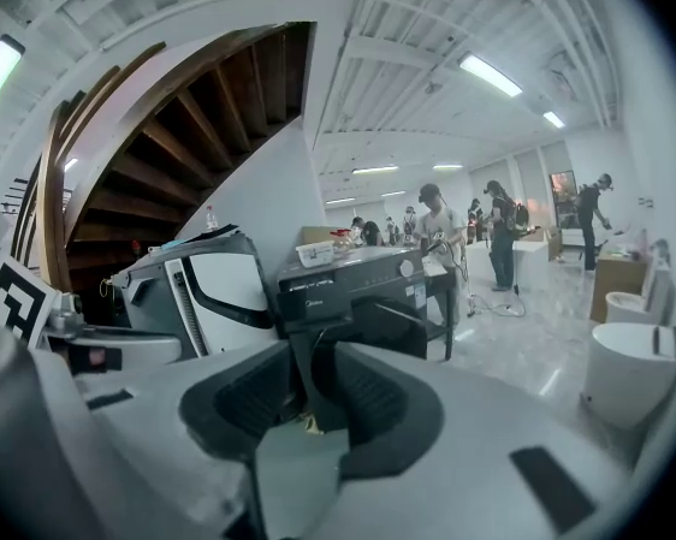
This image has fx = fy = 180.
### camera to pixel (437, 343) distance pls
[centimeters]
167.0cm

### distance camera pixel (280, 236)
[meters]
1.879m

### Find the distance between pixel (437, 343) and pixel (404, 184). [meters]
4.648m

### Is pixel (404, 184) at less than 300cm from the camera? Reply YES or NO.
NO

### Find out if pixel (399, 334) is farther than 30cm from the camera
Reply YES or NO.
YES

